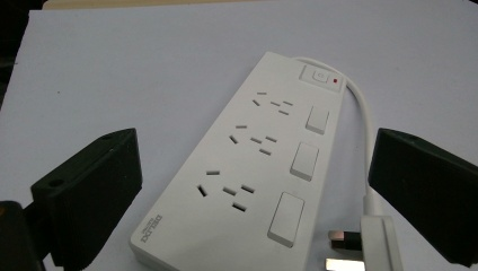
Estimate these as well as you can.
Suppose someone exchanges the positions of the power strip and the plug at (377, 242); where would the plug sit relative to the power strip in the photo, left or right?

left

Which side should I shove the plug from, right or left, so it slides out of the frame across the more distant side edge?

right

